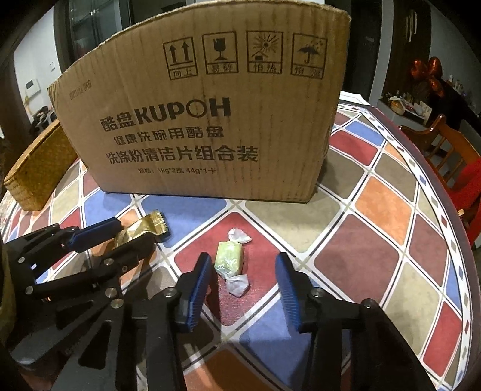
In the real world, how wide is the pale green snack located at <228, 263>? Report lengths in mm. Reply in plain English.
The pale green snack located at <228, 263> has a width of 19 mm.
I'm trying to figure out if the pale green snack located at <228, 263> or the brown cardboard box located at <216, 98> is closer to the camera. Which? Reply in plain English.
Of the pale green snack located at <228, 263> and the brown cardboard box located at <216, 98>, the shallower in depth is the brown cardboard box.
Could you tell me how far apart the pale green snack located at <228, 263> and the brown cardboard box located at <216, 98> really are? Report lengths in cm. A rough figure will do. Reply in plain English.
The distance from the pale green snack located at <228, 263> to the brown cardboard box located at <216, 98> is 10 cm.
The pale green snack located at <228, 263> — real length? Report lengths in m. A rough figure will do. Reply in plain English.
The longest measurement of the pale green snack located at <228, 263> is around 0.03 m.
